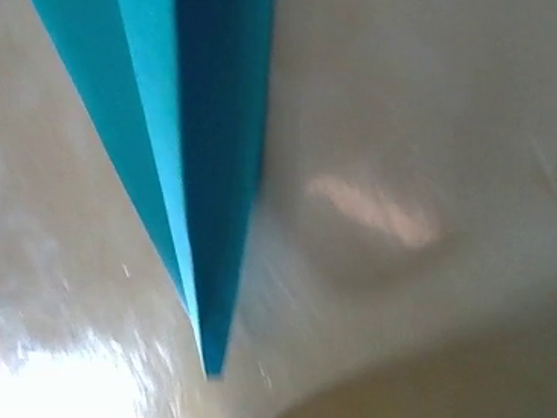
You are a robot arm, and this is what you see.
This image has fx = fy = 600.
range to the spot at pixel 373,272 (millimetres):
66
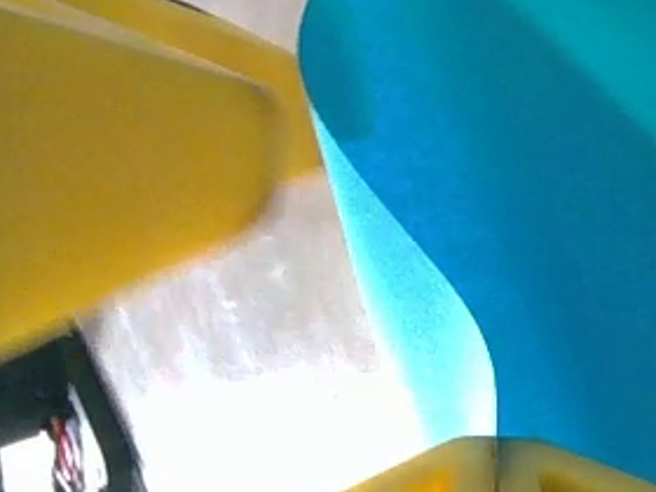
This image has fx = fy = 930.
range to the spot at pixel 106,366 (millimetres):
404
